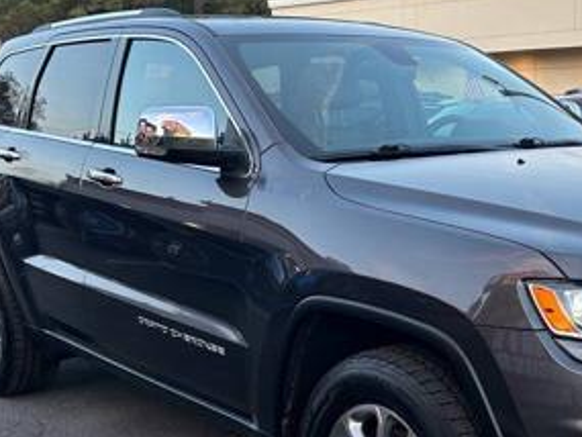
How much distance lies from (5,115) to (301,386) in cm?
273

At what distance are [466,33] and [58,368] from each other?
2828 centimetres

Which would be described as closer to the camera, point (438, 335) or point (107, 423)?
point (438, 335)

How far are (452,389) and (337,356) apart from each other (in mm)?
566

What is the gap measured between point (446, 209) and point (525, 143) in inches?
42.1

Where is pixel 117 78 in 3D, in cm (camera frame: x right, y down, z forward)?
(-71, -58, 433)

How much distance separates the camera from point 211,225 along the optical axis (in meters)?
3.48

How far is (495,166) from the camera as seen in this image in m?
3.24

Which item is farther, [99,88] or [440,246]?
[99,88]

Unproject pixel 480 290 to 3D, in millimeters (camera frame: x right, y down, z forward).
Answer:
(484, 185, 2531)

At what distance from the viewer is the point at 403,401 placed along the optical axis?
8.85 ft

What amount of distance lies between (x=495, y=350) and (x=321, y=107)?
4.59ft

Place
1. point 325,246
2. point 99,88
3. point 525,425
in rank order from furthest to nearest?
point 99,88 → point 325,246 → point 525,425

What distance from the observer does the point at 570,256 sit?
8.02 feet

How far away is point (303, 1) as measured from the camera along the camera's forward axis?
3795 centimetres

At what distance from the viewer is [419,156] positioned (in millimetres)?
3410

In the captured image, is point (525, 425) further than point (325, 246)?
No

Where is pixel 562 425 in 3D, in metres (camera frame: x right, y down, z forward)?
(0.65, 0.50, 2.36)

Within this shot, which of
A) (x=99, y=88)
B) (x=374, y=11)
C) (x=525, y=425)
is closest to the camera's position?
(x=525, y=425)

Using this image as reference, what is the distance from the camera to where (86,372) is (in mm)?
5794

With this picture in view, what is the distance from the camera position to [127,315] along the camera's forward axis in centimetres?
403

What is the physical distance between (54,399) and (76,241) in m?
1.29

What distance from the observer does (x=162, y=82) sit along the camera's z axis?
4.04 m
